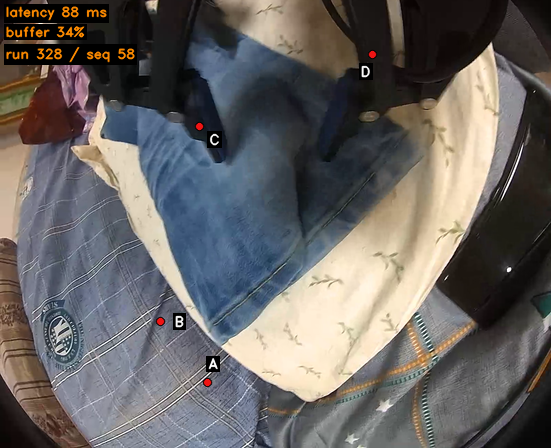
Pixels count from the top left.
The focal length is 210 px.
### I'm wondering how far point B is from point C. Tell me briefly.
The estimated distance from point B to point C is 38.4 centimetres.

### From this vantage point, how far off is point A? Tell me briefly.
The camera is separated from point A by 30.8 centimetres.

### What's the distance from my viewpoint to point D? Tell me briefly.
In camera coordinates, point D has a depth of 4.0 centimetres.

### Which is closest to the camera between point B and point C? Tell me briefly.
The nearer to the camera, of point B and point C, is point C.

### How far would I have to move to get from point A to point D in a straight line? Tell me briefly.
Point A and point D sit about 48.1 centimetres from each other.

